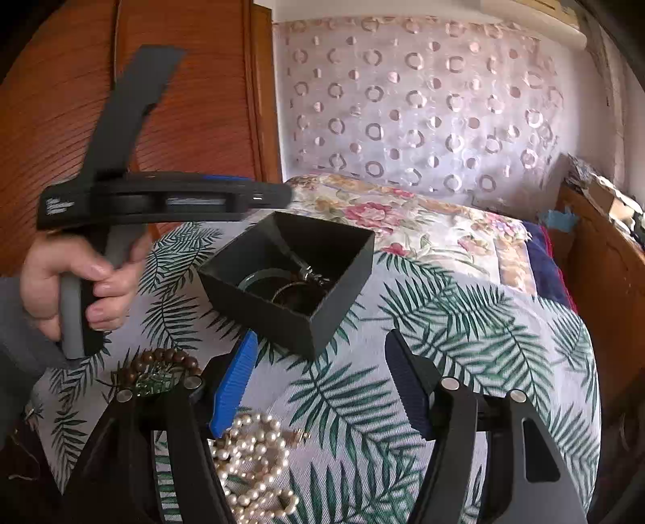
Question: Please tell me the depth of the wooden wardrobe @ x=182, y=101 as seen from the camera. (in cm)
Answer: 71.0 cm or so.

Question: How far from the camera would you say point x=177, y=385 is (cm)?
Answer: Looks like 6.9 cm.

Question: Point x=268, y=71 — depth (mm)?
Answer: Somewhere near 1594 mm.

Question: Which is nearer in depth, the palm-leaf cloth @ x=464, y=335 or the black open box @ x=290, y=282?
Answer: The palm-leaf cloth, by the look of it.

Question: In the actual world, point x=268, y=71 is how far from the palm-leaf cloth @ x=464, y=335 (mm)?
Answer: approx 2351 mm

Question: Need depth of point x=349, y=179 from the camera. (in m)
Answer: It's 1.355 m away.

